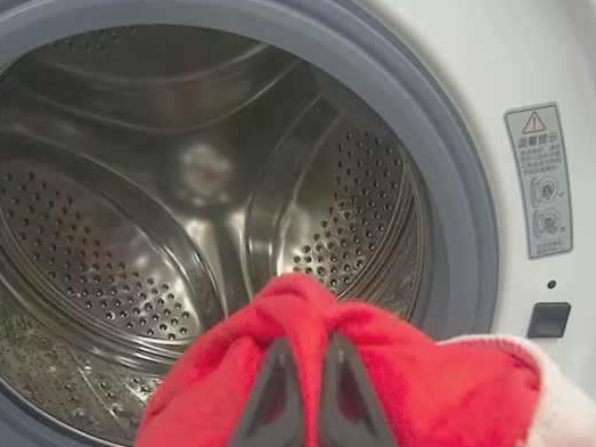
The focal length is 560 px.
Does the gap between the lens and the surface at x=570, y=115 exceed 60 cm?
no

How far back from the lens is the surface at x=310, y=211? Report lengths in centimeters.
Somewhere near 64.3 cm.

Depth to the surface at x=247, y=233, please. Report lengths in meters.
The surface at x=247, y=233 sits about 0.654 m away.

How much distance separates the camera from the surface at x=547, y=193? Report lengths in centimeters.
About 29.1 cm.

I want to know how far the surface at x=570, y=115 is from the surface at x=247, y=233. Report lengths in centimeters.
The distance is about 42.6 cm.

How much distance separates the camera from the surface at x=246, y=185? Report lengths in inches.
Somewhere near 25.1 in.

